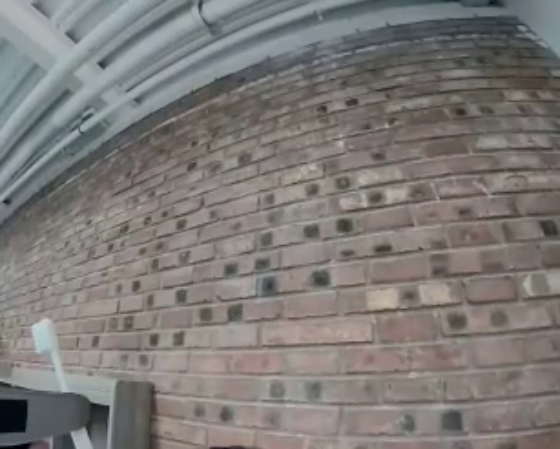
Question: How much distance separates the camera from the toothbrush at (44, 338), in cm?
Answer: roughly 13.8 centimetres

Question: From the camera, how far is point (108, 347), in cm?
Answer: roughly 67.6 centimetres

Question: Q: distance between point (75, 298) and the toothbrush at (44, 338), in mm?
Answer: roughly 941 millimetres

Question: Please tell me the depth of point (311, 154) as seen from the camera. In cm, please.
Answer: roughly 78.9 centimetres

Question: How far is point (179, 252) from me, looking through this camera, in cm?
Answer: roughly 76.2 centimetres

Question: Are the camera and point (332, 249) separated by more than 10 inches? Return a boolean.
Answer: true

